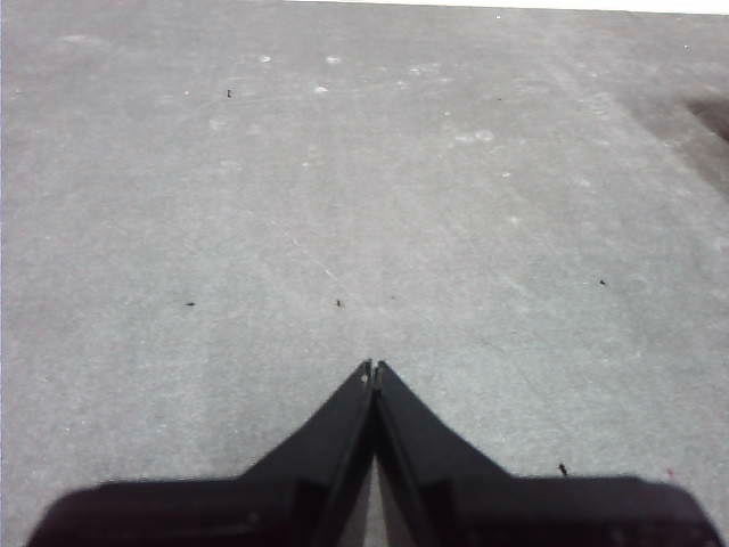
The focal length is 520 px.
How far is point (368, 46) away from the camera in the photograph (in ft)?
1.760

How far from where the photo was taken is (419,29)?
23.12 inches

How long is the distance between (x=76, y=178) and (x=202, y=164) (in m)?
0.076

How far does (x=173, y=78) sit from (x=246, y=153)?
0.473 ft

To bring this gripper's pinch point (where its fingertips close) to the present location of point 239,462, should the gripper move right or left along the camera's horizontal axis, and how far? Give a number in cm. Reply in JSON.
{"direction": "left", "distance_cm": 5.1}

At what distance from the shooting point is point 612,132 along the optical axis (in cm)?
42.4

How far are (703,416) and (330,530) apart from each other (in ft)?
0.696

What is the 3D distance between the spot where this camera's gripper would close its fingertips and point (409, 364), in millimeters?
107

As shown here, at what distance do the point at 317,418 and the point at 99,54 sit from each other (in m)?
0.503

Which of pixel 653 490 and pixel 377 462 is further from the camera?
pixel 377 462

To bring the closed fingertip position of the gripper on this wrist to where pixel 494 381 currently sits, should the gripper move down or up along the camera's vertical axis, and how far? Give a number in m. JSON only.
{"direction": "down", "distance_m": 0.021}

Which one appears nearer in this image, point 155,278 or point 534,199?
point 155,278

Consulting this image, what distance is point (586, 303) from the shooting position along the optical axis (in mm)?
274

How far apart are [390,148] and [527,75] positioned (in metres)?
0.210

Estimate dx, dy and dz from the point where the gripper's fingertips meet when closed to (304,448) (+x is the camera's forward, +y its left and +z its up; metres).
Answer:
(-0.045, 0.011, -0.003)

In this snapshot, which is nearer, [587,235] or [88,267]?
[88,267]

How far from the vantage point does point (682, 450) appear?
0.213 m

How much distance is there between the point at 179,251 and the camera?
0.285 m

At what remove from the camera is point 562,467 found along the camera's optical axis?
204 mm

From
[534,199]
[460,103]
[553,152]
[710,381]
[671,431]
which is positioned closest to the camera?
[671,431]

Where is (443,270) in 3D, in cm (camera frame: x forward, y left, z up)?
(28.6, -3.9, 0.2)

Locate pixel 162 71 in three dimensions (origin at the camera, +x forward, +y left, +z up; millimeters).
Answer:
(457, 185, 179)

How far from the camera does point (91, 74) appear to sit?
1.450 feet

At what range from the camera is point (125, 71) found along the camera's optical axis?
1.484 ft

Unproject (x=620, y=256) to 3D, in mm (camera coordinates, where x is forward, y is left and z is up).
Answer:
(304, -144, 10)

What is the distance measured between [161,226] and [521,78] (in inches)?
14.49

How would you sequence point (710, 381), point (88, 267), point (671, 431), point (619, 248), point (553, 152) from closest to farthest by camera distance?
point (671, 431)
point (710, 381)
point (88, 267)
point (619, 248)
point (553, 152)
